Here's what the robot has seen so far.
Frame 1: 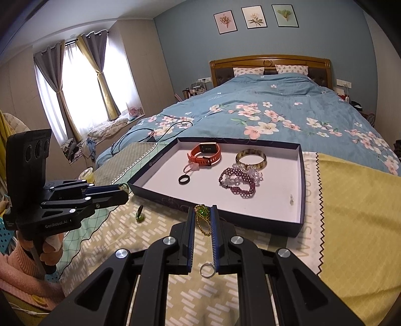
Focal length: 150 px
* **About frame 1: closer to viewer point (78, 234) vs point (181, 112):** Point (78, 234)
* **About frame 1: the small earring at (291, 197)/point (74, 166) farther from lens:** Point (74, 166)
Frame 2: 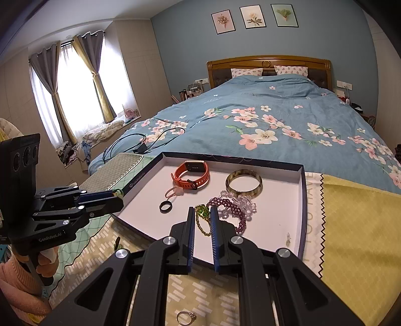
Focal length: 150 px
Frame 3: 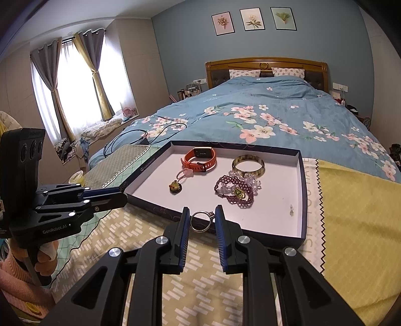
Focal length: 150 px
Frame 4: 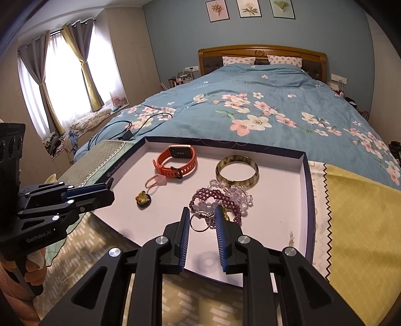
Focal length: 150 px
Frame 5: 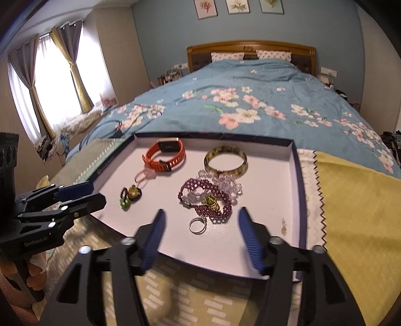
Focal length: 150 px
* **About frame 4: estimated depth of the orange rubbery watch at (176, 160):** 26.6 cm
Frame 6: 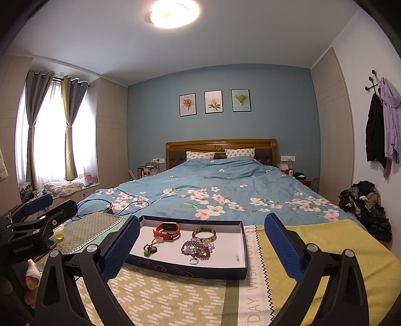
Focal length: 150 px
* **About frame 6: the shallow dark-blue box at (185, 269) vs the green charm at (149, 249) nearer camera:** The shallow dark-blue box
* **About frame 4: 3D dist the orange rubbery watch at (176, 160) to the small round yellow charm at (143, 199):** 9.6 cm
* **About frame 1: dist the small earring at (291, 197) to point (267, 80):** 179.9 cm
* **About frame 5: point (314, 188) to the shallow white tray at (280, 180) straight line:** 5.0 cm
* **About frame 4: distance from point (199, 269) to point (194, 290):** 2.3 cm
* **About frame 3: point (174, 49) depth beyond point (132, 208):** 178.3 cm
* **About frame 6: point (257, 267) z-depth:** 24.7 cm
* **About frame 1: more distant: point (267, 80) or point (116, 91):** Point (116, 91)
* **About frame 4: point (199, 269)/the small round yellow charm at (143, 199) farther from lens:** The small round yellow charm at (143, 199)
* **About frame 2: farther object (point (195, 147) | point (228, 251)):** Point (195, 147)
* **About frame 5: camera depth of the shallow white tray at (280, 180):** 18.1 cm
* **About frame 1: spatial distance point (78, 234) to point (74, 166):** 190.4 cm
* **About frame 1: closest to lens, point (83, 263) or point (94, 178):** Point (83, 263)
